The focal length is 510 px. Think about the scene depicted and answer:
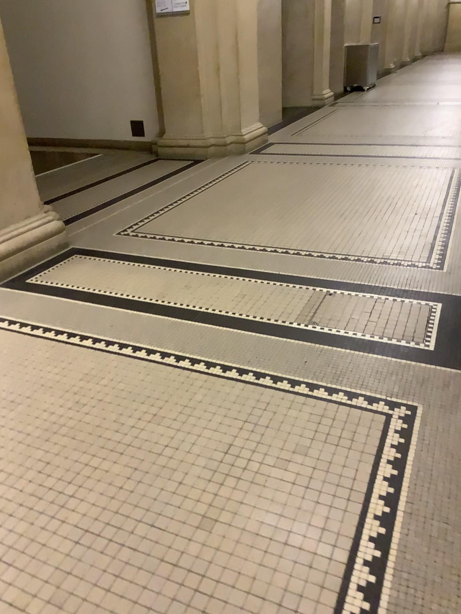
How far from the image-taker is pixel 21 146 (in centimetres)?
337

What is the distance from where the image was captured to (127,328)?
2.62 metres

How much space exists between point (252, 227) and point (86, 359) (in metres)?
1.98

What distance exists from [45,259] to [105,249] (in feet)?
1.35

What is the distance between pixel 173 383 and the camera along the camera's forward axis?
2176 mm

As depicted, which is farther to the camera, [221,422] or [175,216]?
[175,216]

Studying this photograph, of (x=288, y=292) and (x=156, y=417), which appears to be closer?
(x=156, y=417)

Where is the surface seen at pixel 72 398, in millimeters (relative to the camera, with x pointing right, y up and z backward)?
(-656, -408, -2127)

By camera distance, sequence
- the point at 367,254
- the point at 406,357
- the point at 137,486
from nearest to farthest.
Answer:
the point at 137,486 → the point at 406,357 → the point at 367,254

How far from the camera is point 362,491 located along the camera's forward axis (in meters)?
1.61

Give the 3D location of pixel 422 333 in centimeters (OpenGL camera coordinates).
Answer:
(91, -16, -240)

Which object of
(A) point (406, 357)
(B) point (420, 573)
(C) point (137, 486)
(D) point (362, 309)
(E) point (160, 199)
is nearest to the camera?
(B) point (420, 573)

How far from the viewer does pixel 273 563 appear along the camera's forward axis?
1404 mm

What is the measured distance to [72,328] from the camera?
8.69ft

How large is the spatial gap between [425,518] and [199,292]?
1.77 meters

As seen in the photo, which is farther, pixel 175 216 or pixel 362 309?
pixel 175 216

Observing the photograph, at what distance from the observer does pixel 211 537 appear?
1486 mm

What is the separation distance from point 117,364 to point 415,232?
2393 mm

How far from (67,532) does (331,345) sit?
53.9 inches

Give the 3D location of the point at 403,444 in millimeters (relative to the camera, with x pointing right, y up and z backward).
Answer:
(603, -498, -1770)

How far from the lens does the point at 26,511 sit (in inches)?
63.4

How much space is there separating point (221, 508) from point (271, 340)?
998 mm

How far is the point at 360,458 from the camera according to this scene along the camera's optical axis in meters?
1.73
